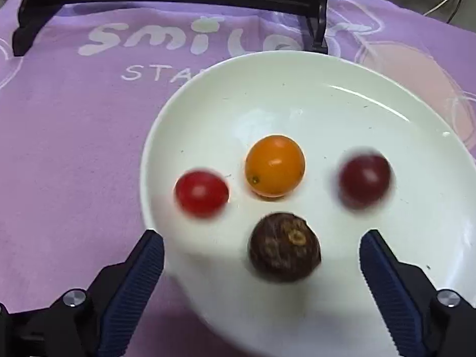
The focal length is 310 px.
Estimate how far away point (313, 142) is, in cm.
24.5
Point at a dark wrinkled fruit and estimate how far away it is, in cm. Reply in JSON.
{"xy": [284, 248], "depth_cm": 16.2}
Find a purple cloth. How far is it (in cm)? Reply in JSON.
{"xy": [3, 190], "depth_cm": 17.3}
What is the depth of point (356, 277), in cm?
18.3
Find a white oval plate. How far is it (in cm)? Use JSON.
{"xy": [323, 322], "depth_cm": 16.1}
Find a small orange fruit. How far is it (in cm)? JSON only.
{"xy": [275, 161], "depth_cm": 18.8}
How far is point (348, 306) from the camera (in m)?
0.170
